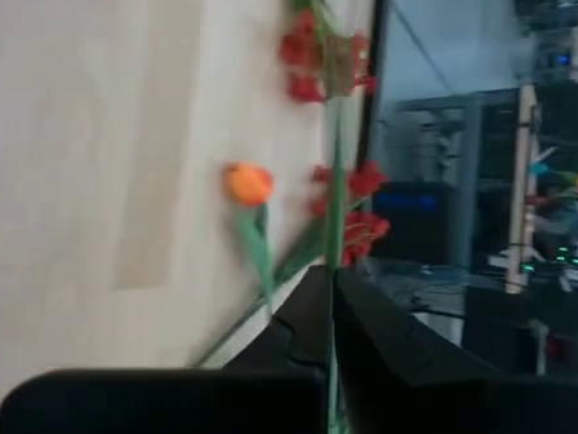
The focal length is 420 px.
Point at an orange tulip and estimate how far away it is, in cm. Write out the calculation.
Pixel: (248, 176)
Endpoints: (226, 184), (272, 184)
Size in the image = 272 - 226 = 46 px
True size ≈ 4.1 cm
Depth = focal length * true size / size in the image = 420 * 4.1 / 46 = 37.4 cm
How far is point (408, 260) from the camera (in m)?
2.473
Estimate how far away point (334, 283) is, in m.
0.092
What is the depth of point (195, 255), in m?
0.353
